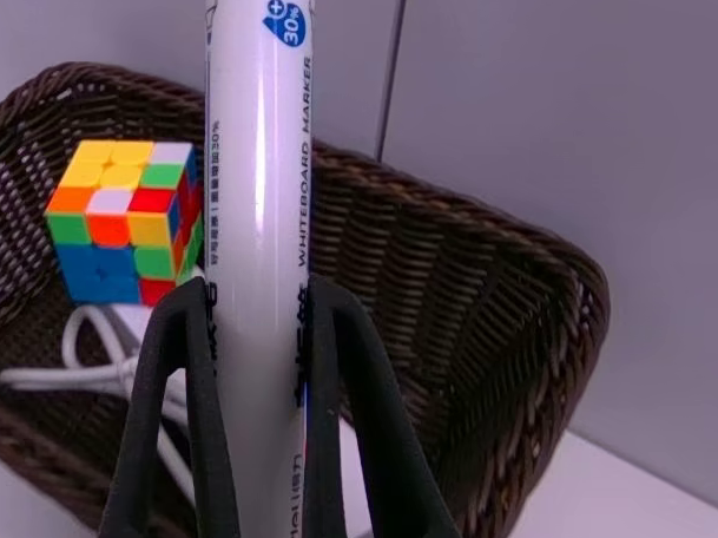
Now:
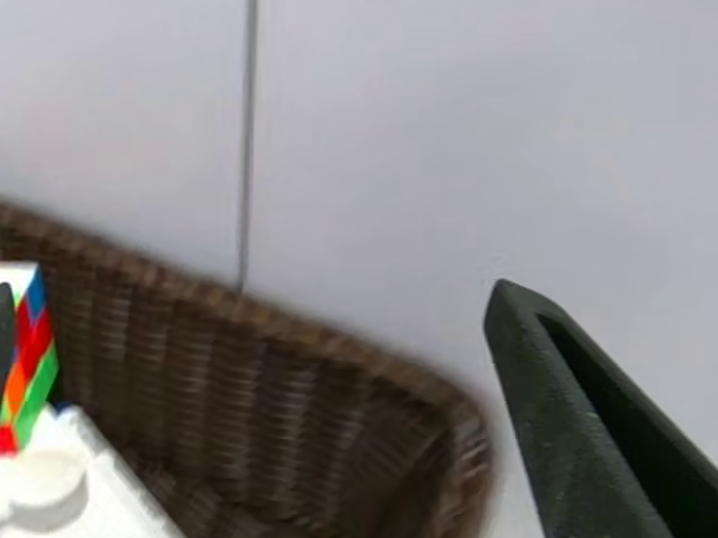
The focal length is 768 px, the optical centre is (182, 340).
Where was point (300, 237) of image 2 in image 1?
[438, 112]
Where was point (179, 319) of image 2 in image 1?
[322, 184]
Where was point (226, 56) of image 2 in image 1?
out of view
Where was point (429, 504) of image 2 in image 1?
[545, 348]
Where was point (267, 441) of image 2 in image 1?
[392, 297]
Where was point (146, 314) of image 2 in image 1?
hidden
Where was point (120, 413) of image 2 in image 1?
hidden
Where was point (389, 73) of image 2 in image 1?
out of view
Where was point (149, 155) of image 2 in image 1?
hidden
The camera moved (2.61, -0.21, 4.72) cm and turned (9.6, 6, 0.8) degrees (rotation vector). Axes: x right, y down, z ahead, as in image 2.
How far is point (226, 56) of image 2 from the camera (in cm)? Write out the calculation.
Same point in image 1: out of view, so can't triangulate
Estimated depth: about 25.0 cm
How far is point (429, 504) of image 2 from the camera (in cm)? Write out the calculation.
Same point in image 1: (545, 348)
Lens distortion: small
Corrected for the turn = (545, 348) rotated by (-9.6, -6, -0.8) degrees = (456, 471)
Parallax in y = 471 - 504 = -33 px
Pixels from centre = 471 - 340 = 131 px
Depth = (focal length * move down - pixels from centre * move ahead) / parallax = (768 * (-0.21) - 131 * 4.72) / (-33) = (-161.28 - 618.32) / (-33) = -779.6 / (-33) = 23.6 cm
